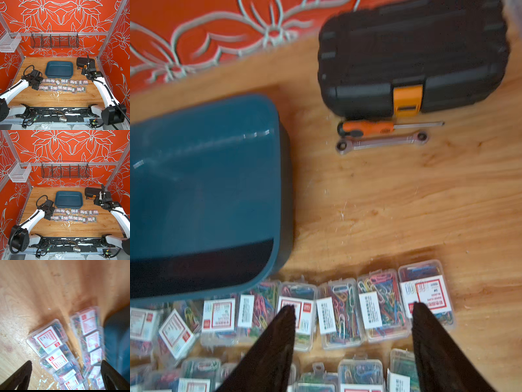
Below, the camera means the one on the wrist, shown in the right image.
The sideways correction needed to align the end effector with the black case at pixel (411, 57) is 69 mm right.
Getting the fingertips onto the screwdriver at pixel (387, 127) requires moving 45 mm right, 22 mm up and 266 mm forward.
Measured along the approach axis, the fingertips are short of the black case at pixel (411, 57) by 261 mm.
